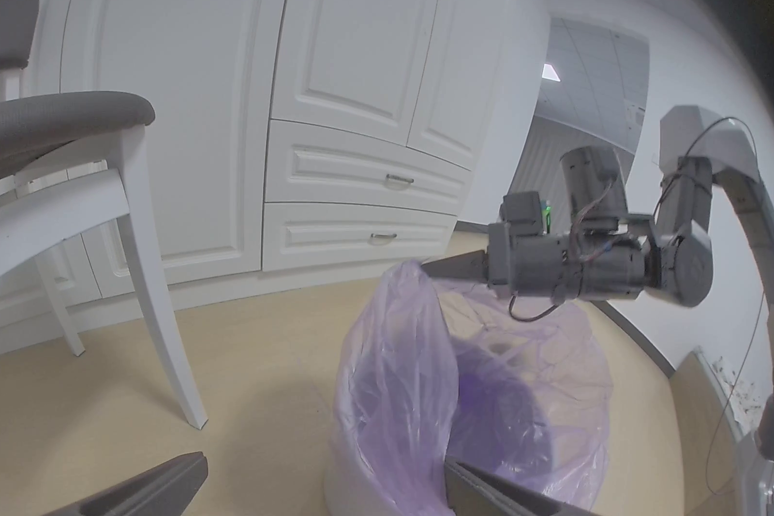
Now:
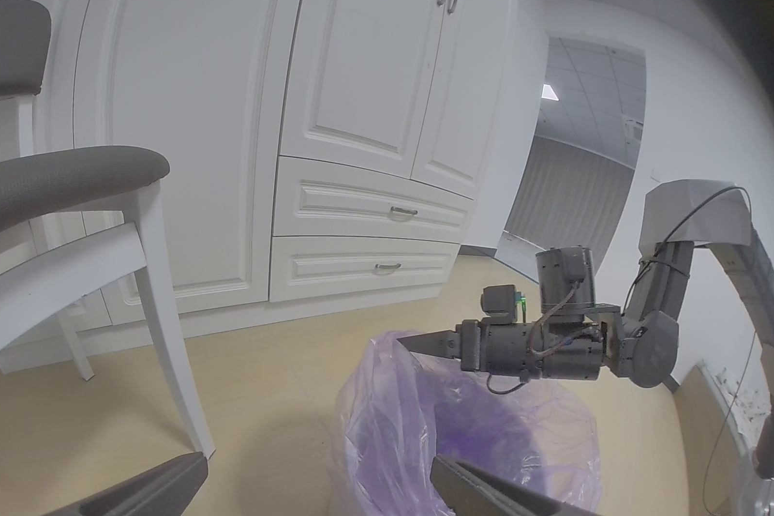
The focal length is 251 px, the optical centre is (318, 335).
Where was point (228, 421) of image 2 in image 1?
[220, 391]
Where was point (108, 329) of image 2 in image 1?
[97, 303]
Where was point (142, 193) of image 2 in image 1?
[126, 139]
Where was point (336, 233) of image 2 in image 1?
[330, 199]
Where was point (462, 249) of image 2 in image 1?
[459, 224]
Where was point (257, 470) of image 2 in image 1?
[250, 439]
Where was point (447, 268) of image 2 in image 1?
[444, 240]
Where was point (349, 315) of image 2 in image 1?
[345, 286]
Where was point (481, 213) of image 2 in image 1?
[478, 189]
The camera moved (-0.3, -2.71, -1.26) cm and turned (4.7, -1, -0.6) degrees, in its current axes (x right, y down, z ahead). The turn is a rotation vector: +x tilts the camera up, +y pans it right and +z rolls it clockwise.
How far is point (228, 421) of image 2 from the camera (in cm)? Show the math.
Match in image 1: (220, 391)
Lens distortion: small
Corrected for the turn = (220, 391) rotated by (-4.7, 1, 0.6) degrees = (222, 412)
Disparity in y = 412 - 421 = -9 px, too small to triangulate
Depth: about 46.2 cm
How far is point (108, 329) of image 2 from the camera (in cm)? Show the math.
Match in image 1: (97, 303)
Lens distortion: too large to triangulate
Depth: about 49.9 cm
